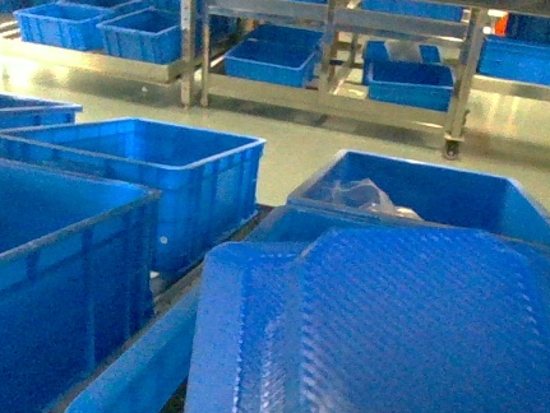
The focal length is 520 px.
<question>Say the depth of point (54, 267). Roughly is fine.</question>
<answer>43 centimetres</answer>
<question>Estimate depth: point (38, 281). Roughly is fine.</question>
<answer>41 centimetres</answer>
<question>Which lies at a shorter distance from the camera: point (485, 218) or point (193, 258)?</question>
<answer>point (193, 258)</answer>
<question>Along the viewing direction, how far away is point (149, 191)? Roughly is fine.</question>
<answer>59 centimetres</answer>
<question>Which one's further back, point (115, 143) or point (169, 342)?</question>
<answer>point (115, 143)</answer>
